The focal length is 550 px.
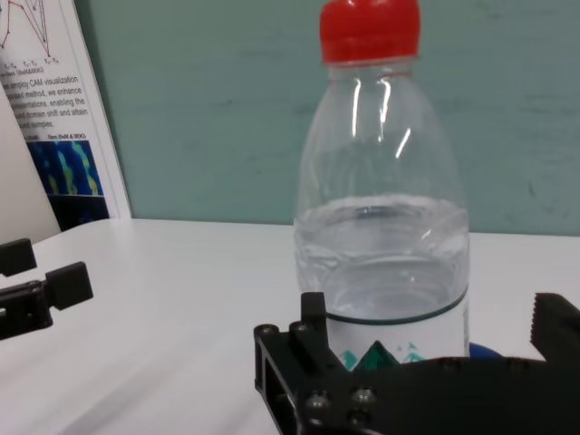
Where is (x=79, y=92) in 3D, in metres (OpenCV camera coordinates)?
(-0.307, -0.185, 0.775)

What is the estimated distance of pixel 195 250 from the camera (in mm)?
663

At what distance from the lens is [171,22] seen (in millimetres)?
683

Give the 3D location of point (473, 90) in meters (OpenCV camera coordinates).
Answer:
(0.176, -0.135, 0.554)

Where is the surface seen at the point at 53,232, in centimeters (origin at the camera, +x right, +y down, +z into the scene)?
(-37.1, 1.1, 83.6)

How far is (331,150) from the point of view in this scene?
0.18 metres

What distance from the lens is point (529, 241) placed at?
561 millimetres

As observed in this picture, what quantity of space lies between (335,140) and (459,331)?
0.259ft

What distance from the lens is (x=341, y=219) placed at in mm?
182

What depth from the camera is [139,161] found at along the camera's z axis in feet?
2.60

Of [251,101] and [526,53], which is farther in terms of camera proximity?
[251,101]

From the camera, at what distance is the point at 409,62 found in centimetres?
17.3

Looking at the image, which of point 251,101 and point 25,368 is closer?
point 25,368

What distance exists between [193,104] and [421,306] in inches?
23.26

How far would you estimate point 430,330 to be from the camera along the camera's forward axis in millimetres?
183

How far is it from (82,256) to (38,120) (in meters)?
0.27

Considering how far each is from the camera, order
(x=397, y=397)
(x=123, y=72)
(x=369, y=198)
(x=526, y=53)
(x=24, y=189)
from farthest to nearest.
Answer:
(x=24, y=189), (x=123, y=72), (x=526, y=53), (x=369, y=198), (x=397, y=397)

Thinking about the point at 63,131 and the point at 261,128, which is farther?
the point at 63,131

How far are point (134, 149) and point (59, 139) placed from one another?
133mm

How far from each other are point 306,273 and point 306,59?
468 millimetres

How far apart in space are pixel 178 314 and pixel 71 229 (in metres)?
0.40

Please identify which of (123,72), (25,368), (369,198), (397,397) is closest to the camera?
(397,397)

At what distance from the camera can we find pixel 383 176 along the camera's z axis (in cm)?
17.4
